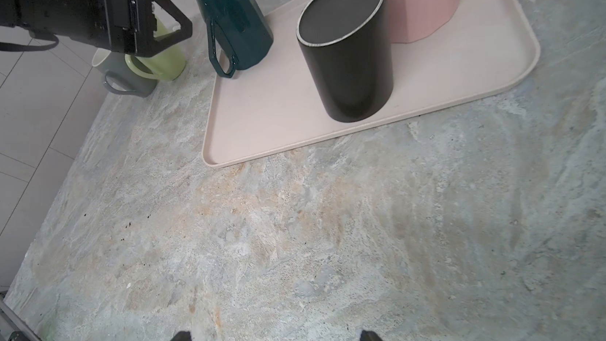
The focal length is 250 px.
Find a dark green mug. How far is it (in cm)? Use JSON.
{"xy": [236, 22], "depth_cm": 36.8}
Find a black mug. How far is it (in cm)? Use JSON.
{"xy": [343, 24], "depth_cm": 21.3}
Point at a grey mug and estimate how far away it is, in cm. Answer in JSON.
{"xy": [109, 62], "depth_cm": 50.0}
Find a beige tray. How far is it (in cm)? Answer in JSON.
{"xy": [268, 117], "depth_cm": 36.2}
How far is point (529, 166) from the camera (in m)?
0.201
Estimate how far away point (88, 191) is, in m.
0.554
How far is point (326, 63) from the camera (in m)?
0.231
